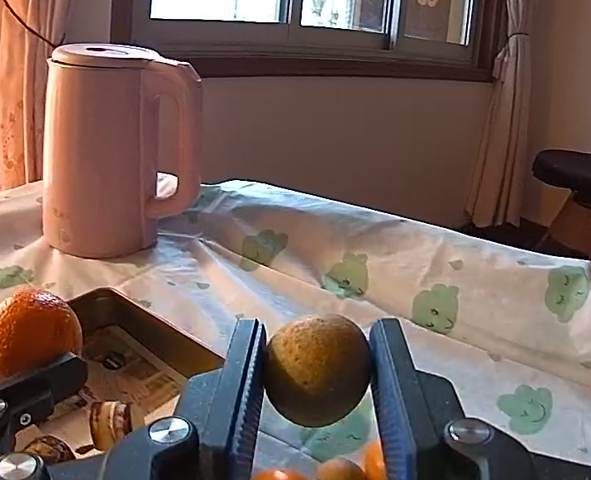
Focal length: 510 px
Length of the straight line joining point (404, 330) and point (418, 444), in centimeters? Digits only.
36.7

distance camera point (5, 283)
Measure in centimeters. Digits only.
44.3

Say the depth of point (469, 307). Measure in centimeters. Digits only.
43.6

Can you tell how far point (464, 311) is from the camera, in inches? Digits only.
17.2

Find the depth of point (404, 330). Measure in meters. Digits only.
0.433

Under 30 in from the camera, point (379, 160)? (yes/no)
No

